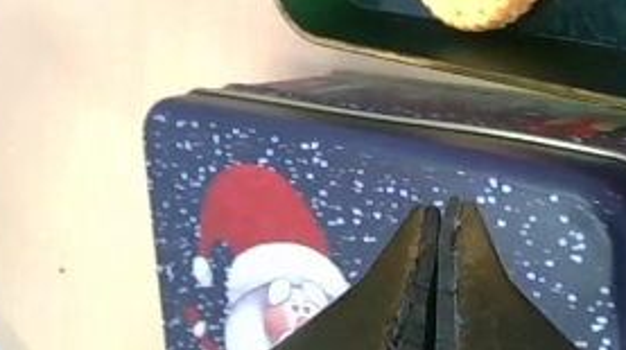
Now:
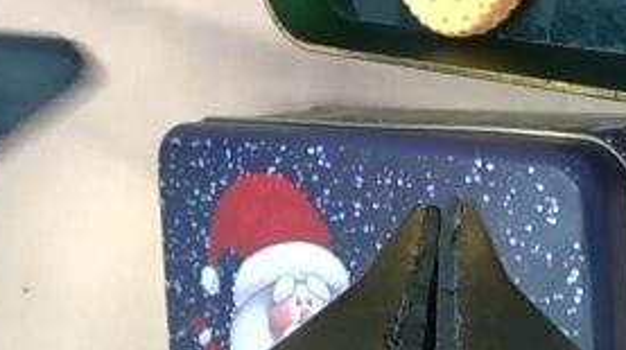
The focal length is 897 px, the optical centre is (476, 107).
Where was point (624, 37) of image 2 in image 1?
out of view
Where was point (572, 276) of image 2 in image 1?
[599, 324]
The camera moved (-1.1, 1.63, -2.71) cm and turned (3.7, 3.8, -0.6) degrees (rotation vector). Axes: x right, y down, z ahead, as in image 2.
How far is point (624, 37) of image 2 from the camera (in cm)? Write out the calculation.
In image 1: out of view, so can't triangulate
Depth by eye ≈ 24.7 cm
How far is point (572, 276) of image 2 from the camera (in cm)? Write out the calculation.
In image 1: (599, 324)
Lens distortion: small
Corrected for the turn = (599, 324) rotated by (-3.7, -3.8, 0.6) degrees = (538, 386)
Parallax in y = 386 − 276 = 110 px
Pixels from centre = 386 − 107 = 279 px
Depth = (focal length × move down − pixels from centre × move ahead) ÷ parallax = (897 × 1.63 − 279 × (-2.71)) ÷ 110 = (1462.11 − (-756.09)) ÷ 110 = 2218.2 ÷ 110 = 20.2 cm
